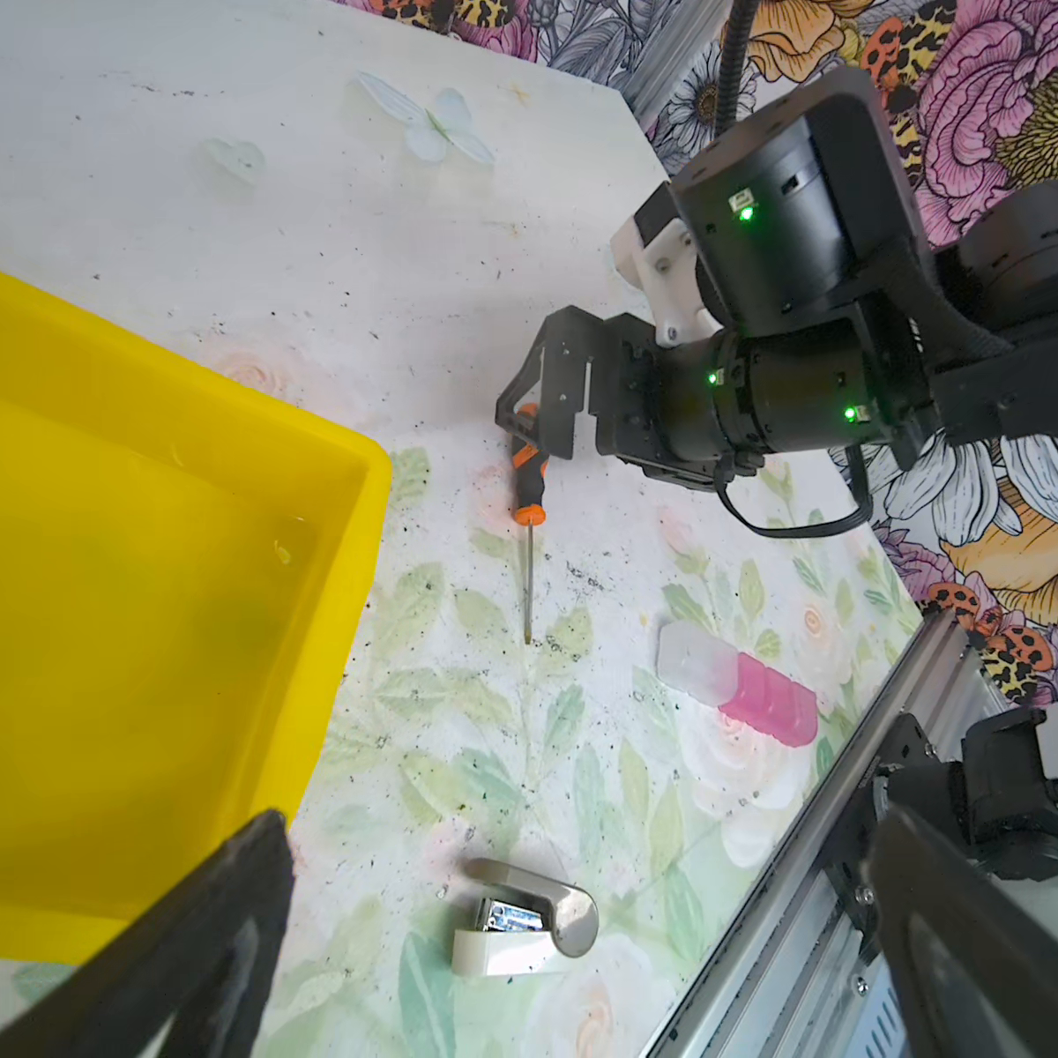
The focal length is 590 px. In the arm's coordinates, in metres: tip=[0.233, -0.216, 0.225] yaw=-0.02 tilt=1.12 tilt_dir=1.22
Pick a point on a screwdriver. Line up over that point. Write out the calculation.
Screwdriver: pixel (527, 468)
Where the gripper would land: (296, 892)
Gap right in the image ≈ 0.086 m
Gap up in the image ≈ 0.224 m
Image right, in the arm's axes = (cos(yaw), sin(yaw)) = (cos(-0.02), sin(-0.02)) = (1.000, -0.020)
Image up, in the arm's axes = (-sin(yaw), cos(yaw)) = (0.020, 1.000)
Move = gap right · image right + gap up · image up = 0.086 · (1.000, -0.020) + 0.224 · (0.020, 1.000) = (0.090, 0.222) m
New position = tip + move = (0.233, -0.216) + (0.090, 0.222) = (0.323, 0.006) m
Length of the move = √(0.090² + 0.222²) = 0.240 m
Lined up already (within 0.02 m)? 0.240 ≥ 0.02, so no
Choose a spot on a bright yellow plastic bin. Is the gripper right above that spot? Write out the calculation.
Bright yellow plastic bin: pixel (69, 541)
Where the gripper would land: (296, 892)
Gap right in the image ≈ -0.116 m
Gap up in the image ≈ 0.116 m
Image right, in the arm's axes = (cos(yaw), sin(yaw)) = (cos(-0.02), sin(-0.02)) = (1.000, -0.020)
Image up, in the arm's axes = (-sin(yaw), cos(yaw)) = (0.020, 1.000)
Move = gap right · image right + gap up · image up = -0.116 · (1.000, -0.020) + 0.116 · (0.020, 1.000) = (-0.114, 0.118) m
New position = tip + move = (0.233, -0.216) + (-0.114, 0.118) = (0.119, -0.098) m
Length of the move = √((-0.114)² + 0.118²) = 0.164 m
Lined up (within 0.02 m)? 0.164 ≥ 0.02, so no
